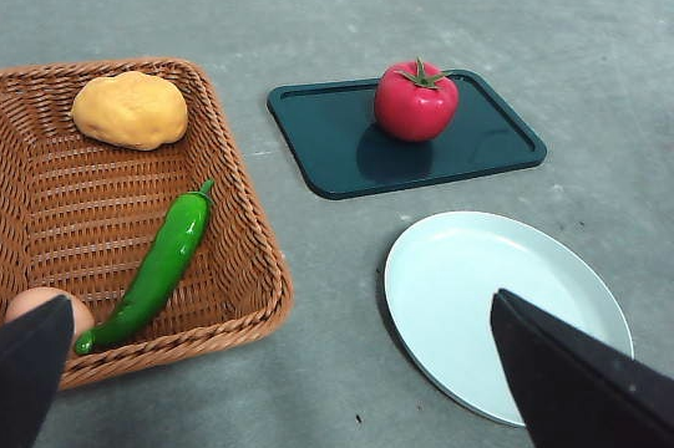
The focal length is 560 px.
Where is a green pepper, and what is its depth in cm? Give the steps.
Location: (158, 268)
Endpoints: (141, 264), (174, 288)
Apparent span = sqrt((174 - 141)^2 + (288 - 264)^2) = 41 px
Real span ≈ 2.8 cm
Depth = focal length * real span / apparent span = 560 * 2.8 / 41 = 38.2 cm
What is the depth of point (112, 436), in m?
0.342
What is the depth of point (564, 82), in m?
0.713
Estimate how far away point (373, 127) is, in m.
0.590
